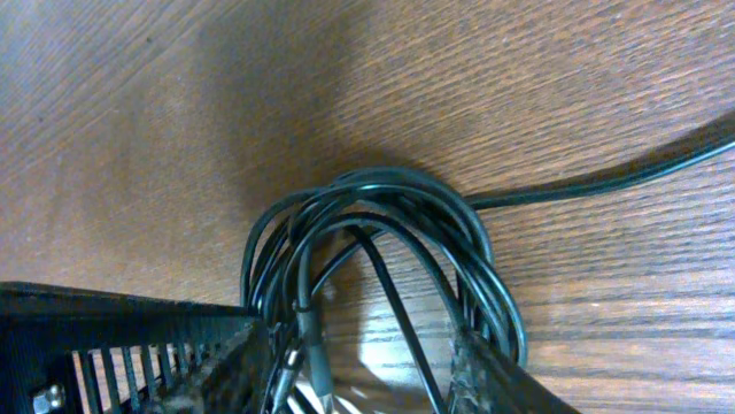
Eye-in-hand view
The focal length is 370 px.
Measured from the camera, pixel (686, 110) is 3.4 inches away.
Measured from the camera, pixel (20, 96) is 10.3 inches away.
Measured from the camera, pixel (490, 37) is 4.2 inches away.
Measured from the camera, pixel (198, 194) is 7.1 inches away.
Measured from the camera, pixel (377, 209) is 5.0 inches away.
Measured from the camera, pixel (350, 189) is 4.9 inches away.
